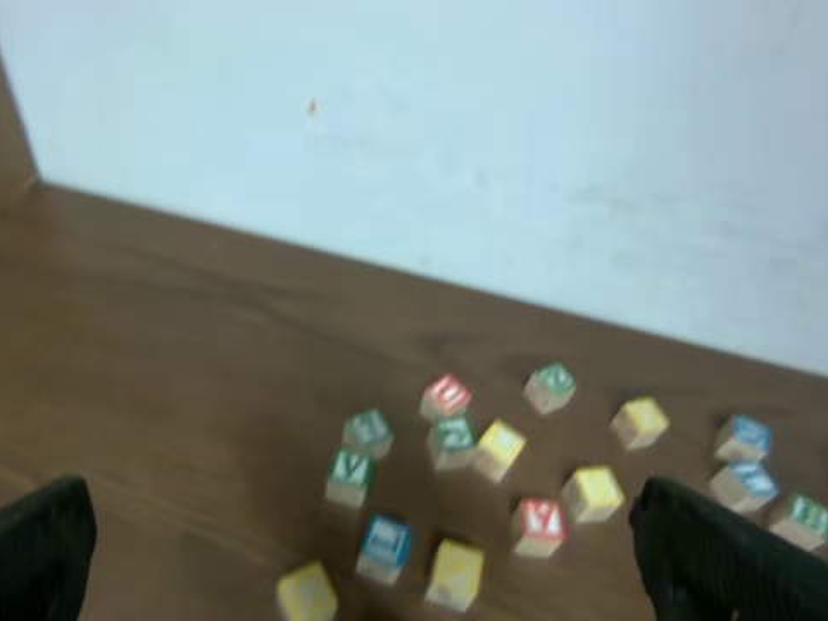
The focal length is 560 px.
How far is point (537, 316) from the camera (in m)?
0.62
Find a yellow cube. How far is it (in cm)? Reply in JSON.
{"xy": [502, 442], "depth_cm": 45.9}
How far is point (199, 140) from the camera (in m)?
0.61
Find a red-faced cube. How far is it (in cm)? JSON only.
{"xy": [537, 518], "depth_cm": 41.5}
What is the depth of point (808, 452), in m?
0.52
